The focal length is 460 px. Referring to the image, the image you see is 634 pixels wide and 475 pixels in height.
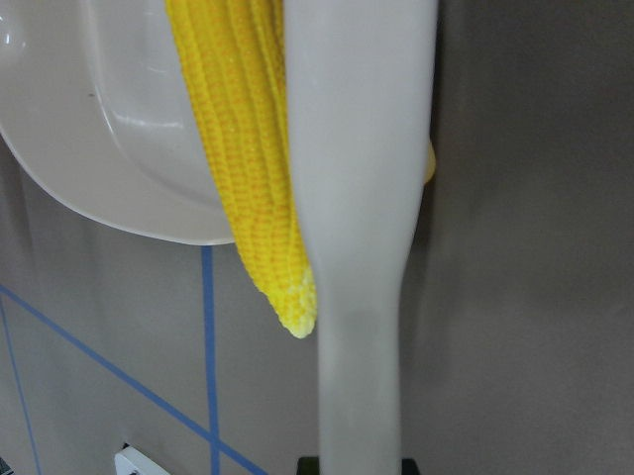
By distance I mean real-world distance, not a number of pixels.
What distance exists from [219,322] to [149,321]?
8.7 cm

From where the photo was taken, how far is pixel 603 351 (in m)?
0.170

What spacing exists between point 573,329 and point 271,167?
0.129m

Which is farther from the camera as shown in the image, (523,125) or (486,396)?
(486,396)

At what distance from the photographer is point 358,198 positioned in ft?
0.381

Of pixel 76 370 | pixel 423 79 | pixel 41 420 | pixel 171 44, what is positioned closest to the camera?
pixel 423 79

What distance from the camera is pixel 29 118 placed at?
28.5 centimetres

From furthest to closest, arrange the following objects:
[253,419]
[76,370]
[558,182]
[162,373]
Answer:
1. [76,370]
2. [162,373]
3. [253,419]
4. [558,182]

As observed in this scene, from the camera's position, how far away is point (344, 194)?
0.382 feet

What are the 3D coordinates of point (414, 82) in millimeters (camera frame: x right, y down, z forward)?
(24, -38, 114)

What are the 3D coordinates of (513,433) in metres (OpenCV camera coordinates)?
(0.086, 0.087, 0.201)

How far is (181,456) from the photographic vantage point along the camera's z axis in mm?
392

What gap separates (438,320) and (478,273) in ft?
0.102

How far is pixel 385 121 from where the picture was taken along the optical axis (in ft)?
0.372

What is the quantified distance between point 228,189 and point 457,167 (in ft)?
0.301

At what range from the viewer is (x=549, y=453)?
19.4 cm

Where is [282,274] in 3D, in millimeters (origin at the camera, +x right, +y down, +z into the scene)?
(-14, 15, 176)

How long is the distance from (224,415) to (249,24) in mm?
273

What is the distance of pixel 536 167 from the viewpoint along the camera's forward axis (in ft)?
0.543

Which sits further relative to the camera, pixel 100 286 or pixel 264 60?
pixel 100 286

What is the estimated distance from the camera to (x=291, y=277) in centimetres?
17.4

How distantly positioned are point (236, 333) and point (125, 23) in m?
0.205

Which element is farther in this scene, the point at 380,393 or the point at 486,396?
the point at 486,396
